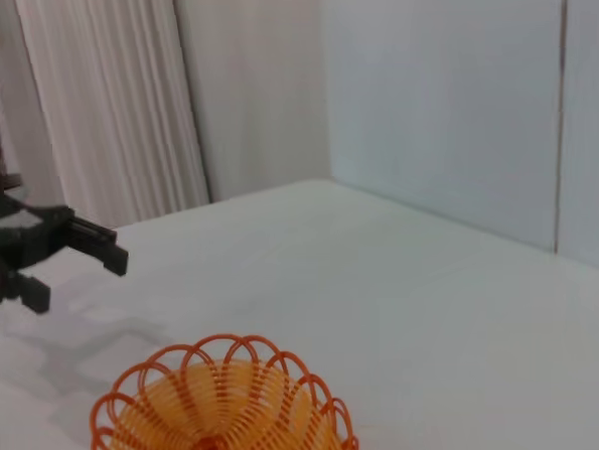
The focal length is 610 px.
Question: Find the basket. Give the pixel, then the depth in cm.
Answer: (223,410), 38.2 centimeters

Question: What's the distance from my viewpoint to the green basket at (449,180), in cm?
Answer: This image doesn't seem to have a green basket in it.

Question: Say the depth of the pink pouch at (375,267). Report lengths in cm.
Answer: I don't see the pink pouch anywhere in the frame.

